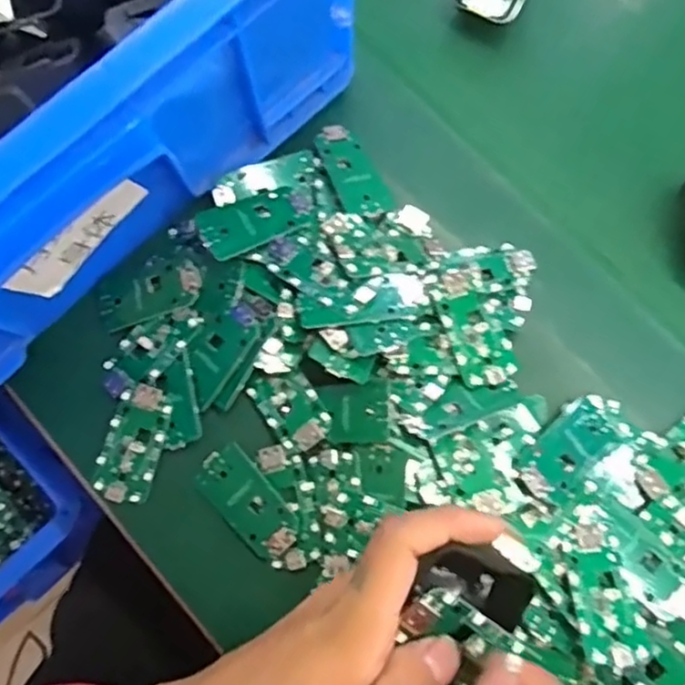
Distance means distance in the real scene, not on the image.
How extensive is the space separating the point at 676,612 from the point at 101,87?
35.2cm

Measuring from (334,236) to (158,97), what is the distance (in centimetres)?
11.6

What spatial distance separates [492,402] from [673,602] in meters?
0.129

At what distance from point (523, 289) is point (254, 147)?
177 millimetres

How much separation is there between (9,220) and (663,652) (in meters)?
0.355

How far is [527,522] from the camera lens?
34.1cm

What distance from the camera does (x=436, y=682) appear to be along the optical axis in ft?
0.818

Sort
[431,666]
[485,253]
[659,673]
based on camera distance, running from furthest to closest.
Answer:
[485,253] > [659,673] > [431,666]

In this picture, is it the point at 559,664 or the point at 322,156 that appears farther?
the point at 322,156

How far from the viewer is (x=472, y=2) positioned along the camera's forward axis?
42.9 cm

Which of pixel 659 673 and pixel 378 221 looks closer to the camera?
pixel 659 673

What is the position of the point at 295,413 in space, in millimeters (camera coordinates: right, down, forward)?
(-26, 38, 367)

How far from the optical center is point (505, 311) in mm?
374

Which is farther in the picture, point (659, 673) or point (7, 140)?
point (659, 673)

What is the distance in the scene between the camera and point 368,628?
0.240 m

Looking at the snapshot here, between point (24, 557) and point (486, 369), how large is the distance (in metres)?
0.389

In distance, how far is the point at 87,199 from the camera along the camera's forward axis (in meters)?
0.295

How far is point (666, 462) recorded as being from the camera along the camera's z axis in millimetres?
362

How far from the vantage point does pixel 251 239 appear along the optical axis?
370 millimetres

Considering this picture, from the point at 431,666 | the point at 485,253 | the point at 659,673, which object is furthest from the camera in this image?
the point at 485,253

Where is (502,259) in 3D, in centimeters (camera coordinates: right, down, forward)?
(9.1, -4.8, 38.4)

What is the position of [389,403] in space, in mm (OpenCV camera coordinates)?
(24, 32, 349)

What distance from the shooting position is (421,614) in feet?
0.817
